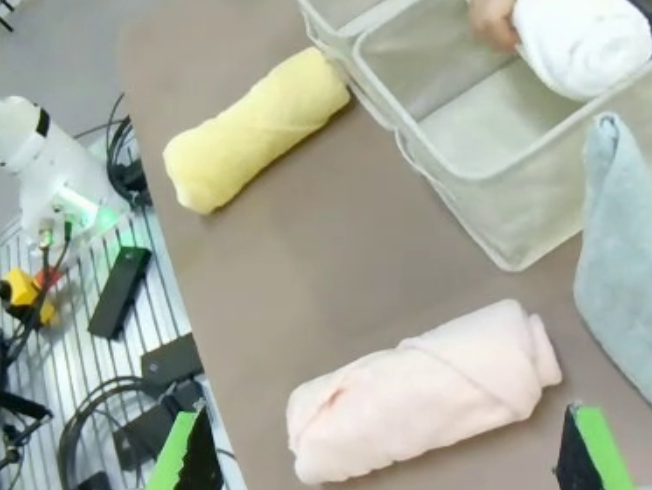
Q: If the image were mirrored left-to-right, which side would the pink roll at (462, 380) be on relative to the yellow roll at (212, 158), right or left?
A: left
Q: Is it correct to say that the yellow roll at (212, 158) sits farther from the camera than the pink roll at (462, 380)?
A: yes
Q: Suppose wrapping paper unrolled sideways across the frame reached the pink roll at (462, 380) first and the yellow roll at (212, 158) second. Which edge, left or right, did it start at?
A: right
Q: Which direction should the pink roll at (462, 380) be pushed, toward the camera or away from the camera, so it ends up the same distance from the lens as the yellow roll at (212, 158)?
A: away from the camera
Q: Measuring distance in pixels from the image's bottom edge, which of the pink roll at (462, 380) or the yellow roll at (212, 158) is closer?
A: the pink roll
